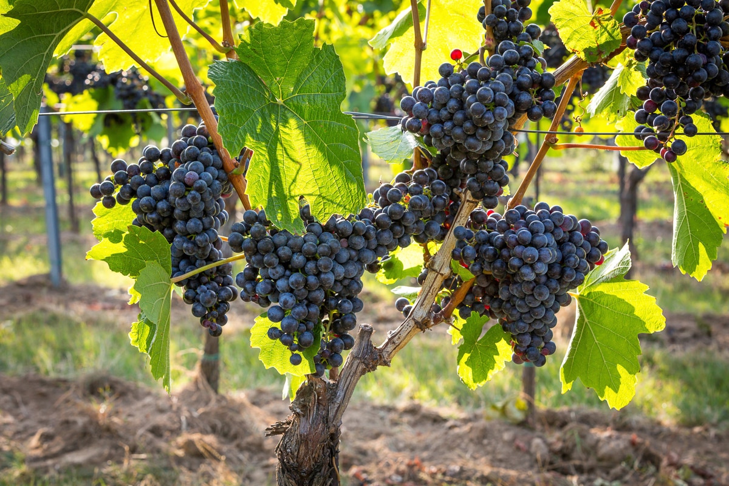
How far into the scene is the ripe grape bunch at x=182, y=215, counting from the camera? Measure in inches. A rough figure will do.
33in
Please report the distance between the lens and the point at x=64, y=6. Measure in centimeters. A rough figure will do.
83cm
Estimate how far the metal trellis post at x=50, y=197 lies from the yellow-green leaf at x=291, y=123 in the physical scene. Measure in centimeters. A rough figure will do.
293cm
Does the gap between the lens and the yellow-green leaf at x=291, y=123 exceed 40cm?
yes
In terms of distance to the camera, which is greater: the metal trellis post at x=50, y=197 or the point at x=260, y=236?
the metal trellis post at x=50, y=197
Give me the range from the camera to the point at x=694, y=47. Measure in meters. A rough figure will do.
0.81m
